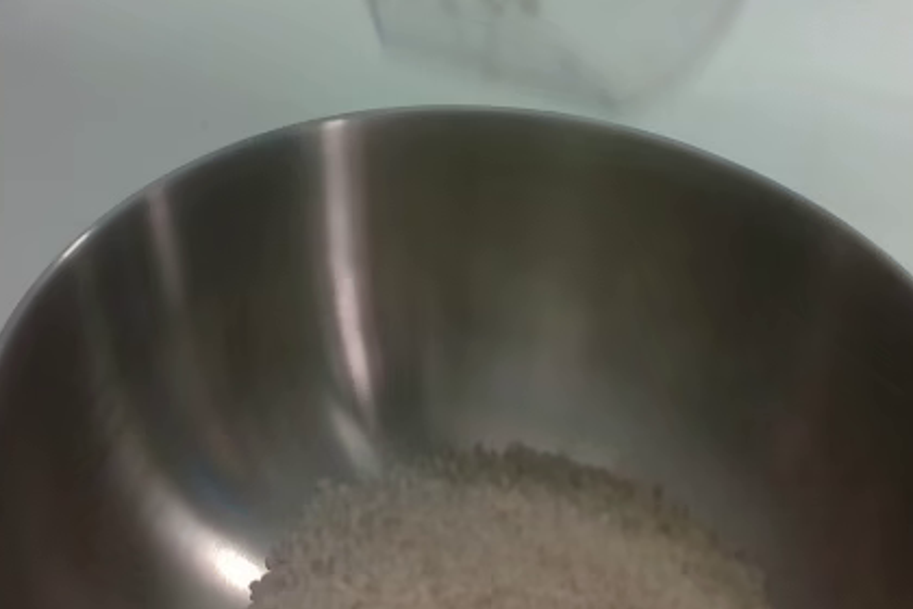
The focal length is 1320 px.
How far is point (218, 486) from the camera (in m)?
0.356
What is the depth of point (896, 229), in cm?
46.0
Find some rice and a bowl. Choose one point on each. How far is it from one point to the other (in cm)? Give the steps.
Rice: pixel (527, 557), depth ≈ 35.2 cm
Bowl: pixel (374, 318), depth ≈ 38.7 cm
Difference in the image plane ≈ 7.0 cm
Depth difference = 38.7 - 35.2 = 3.5 cm
Straight-line distance = √(difference in the image plane² + depth difference²) = √(7.0² + 3.5²) = 7.8 cm
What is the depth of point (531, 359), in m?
0.387
